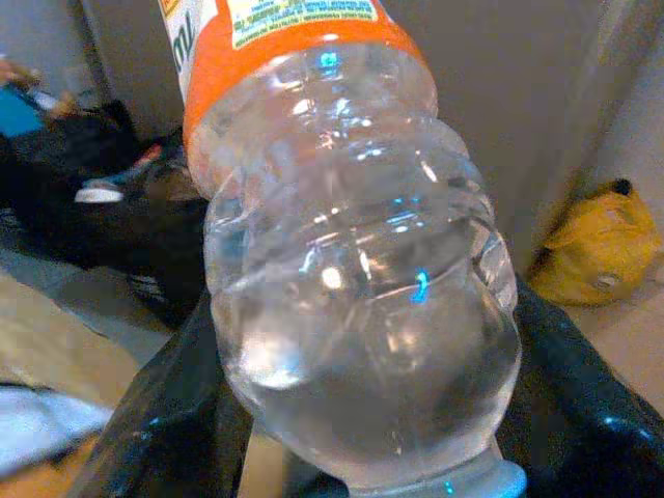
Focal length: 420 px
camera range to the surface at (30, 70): 97.7 cm
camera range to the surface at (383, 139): 7.2 cm
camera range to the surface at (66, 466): 23.2 cm
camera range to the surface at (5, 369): 24.5 cm
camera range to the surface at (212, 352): 6.8 cm
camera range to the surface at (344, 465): 6.6 cm
